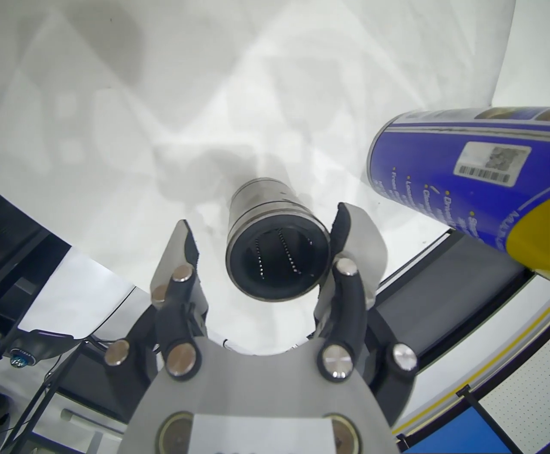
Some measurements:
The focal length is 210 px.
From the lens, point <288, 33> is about 11.7 cm away.
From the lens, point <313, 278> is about 10.3 cm away.
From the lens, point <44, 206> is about 14.1 cm away.
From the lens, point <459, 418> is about 143.2 cm away.
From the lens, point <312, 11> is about 11.3 cm away.
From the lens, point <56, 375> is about 77.4 cm away.
